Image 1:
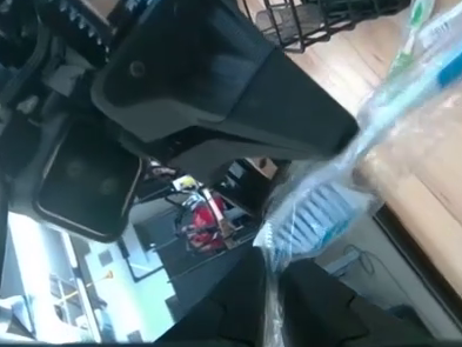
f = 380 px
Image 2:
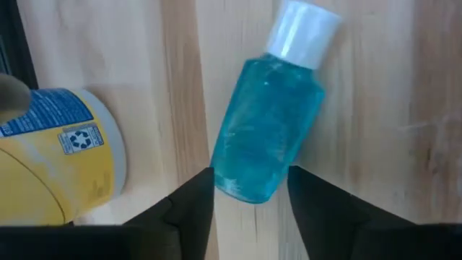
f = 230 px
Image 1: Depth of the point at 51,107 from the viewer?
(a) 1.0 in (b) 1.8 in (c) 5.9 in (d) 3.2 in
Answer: (c) 5.9 in
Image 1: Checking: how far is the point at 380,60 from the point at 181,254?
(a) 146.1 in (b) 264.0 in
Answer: (a) 146.1 in
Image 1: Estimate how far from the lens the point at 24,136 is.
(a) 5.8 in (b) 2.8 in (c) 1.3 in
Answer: (a) 5.8 in
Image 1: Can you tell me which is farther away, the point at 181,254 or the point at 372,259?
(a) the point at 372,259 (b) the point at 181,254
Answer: (b) the point at 181,254
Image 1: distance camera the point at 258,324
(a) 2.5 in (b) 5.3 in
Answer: (a) 2.5 in
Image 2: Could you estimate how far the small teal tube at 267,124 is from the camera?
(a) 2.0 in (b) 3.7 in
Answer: (b) 3.7 in
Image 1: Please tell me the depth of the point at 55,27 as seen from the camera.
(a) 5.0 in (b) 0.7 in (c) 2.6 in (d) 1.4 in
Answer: (a) 5.0 in
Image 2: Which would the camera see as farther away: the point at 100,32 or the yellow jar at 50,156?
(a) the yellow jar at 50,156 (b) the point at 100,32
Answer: (b) the point at 100,32
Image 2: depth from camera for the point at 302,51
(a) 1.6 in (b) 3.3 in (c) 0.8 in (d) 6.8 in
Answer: (b) 3.3 in
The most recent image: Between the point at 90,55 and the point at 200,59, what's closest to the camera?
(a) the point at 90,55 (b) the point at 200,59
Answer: (b) the point at 200,59
